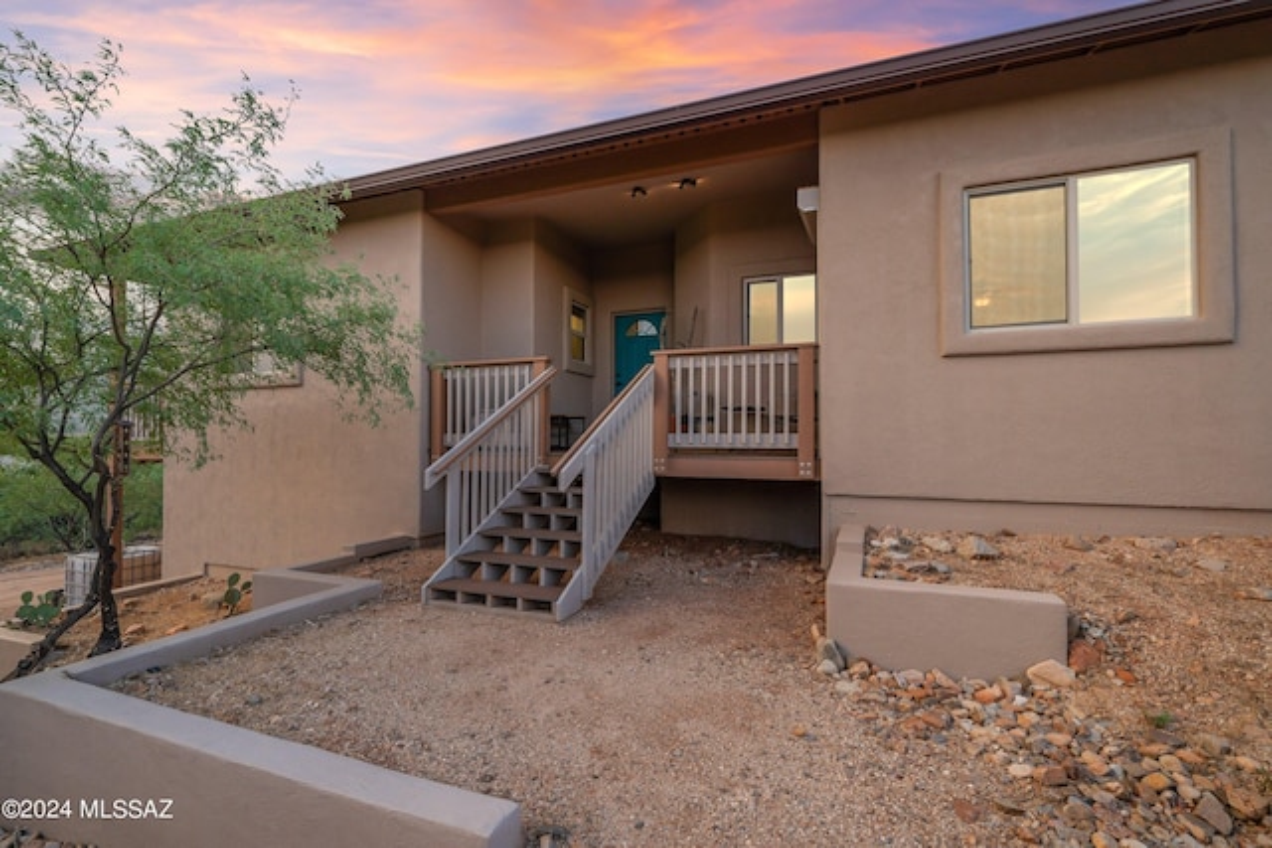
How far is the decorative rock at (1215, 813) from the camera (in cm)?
208.4
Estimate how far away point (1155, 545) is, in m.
4.312
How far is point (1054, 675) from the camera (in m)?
3.029
